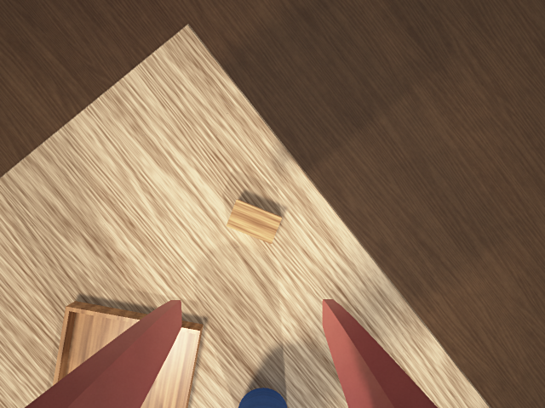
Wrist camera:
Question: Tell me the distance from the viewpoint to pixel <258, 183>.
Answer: 0.301 m

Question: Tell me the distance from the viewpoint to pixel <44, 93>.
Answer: 1.129 m

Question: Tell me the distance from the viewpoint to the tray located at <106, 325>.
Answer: 0.303 m

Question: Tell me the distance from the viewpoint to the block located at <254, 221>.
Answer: 0.287 m

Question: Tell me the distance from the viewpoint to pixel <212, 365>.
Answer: 0.310 m

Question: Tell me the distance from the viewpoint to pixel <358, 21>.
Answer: 1.132 m

